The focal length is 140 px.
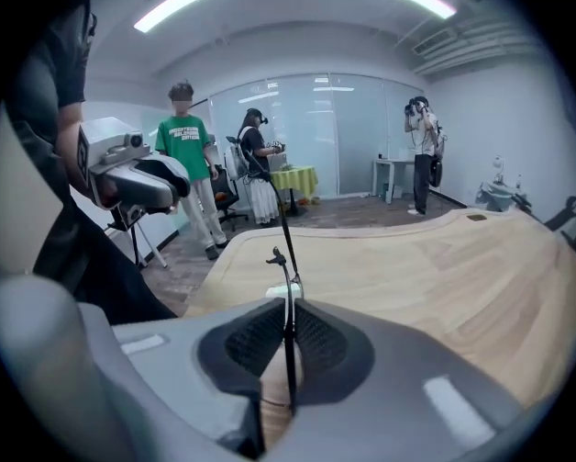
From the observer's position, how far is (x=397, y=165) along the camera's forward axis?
2.14 metres

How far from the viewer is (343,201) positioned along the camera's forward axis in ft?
8.53

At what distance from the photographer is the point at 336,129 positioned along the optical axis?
2.15 metres

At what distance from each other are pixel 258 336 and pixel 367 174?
3.22 meters

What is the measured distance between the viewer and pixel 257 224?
2178 millimetres

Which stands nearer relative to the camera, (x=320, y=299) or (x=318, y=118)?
(x=320, y=299)

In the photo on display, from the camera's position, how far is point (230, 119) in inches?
83.29

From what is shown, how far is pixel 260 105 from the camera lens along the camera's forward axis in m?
1.98

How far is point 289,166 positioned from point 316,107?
4.380 feet

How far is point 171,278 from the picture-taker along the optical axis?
1.26 m

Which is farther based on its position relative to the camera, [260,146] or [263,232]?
[260,146]

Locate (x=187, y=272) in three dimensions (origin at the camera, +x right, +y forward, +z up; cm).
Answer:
(-113.5, 133.2, -46.9)

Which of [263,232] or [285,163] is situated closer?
[263,232]

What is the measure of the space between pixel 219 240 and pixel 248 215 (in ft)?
3.24

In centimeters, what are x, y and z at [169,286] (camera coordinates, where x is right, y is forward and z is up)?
(-128.1, 116.5, -59.7)

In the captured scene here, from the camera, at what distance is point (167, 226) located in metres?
1.97

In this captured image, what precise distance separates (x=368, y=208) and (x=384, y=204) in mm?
408
